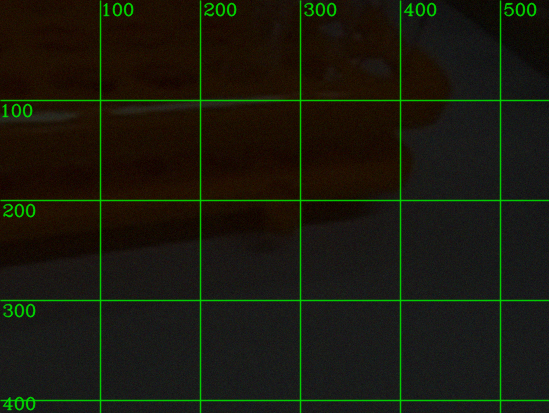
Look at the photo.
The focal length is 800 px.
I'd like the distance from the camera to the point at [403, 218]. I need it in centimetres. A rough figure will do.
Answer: 27
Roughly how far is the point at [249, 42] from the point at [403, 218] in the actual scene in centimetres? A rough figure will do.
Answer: 9
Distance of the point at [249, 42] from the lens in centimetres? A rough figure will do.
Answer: 22
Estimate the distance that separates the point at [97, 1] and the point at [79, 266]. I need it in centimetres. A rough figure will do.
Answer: 8
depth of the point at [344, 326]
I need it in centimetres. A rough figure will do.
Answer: 23
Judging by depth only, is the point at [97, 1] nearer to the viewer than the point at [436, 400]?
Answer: No.
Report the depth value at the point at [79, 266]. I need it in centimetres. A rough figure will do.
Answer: 22
